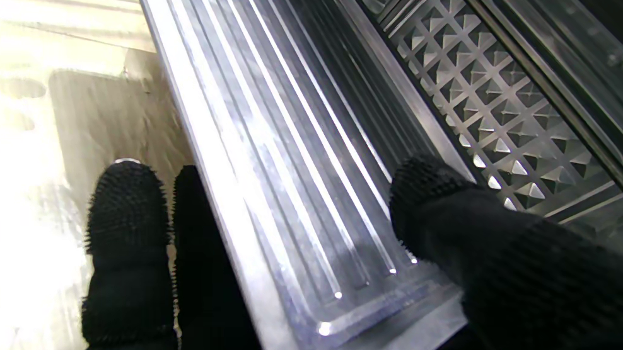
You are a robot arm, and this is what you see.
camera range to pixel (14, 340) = 118 millimeters.
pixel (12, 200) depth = 142 millimeters.
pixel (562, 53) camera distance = 217 millimeters.
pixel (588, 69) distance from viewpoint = 208 millimeters.
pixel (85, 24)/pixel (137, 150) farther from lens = Pixel (85, 24).
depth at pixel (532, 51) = 231 millimeters.
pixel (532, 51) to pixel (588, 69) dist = 37 millimeters.
